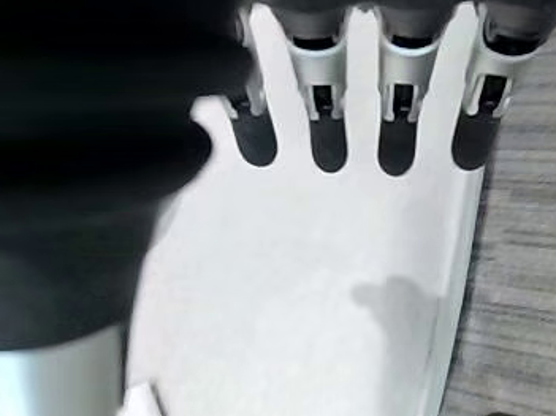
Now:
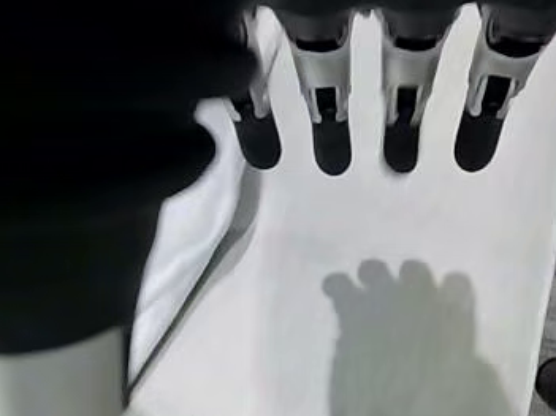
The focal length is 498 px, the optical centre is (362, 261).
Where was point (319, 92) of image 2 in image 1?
on the gripper
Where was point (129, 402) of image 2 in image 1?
hidden
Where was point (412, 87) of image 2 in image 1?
on the gripper
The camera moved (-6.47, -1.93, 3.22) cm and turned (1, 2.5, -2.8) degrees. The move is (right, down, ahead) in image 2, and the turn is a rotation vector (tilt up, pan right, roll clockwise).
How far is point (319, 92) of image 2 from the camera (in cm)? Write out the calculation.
Same point in image 1: it moves with the camera, so can't triangulate
Depth ≈ 15.0 cm
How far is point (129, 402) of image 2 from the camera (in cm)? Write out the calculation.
Same point in image 1: hidden, so can't triangulate
Depth ≈ 26.5 cm
